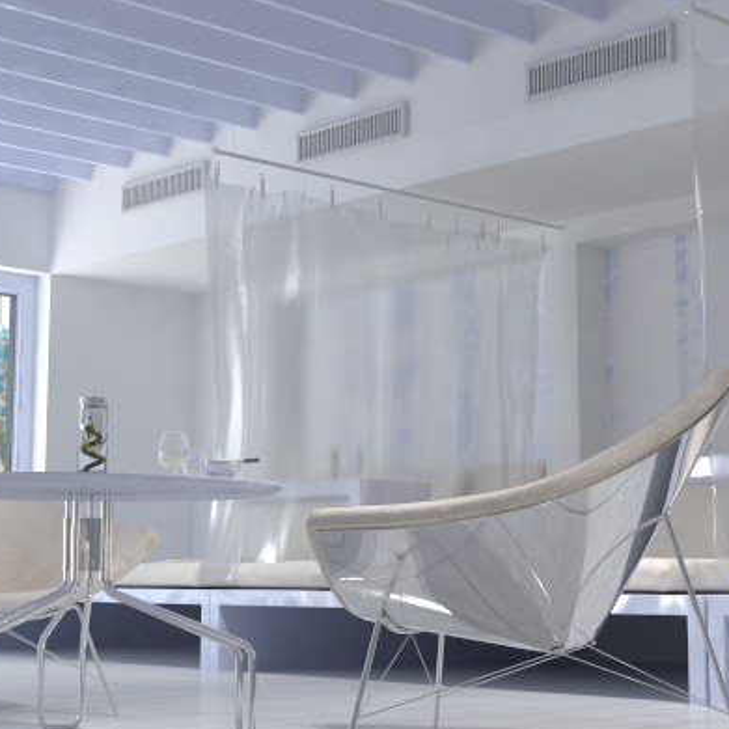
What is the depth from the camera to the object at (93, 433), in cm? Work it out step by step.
Opposite edges: (93, 395), (92, 471)
Real size parallel to the image plane ≈ 16.1 cm
Apparent size = √((93 - 92)² + (471 - 395)²) = 76 px
Focal length ≈ 1650 px
Depth = focal length × real size / apparent size = 1650 × 16.1 / 76 = 349.5 cm
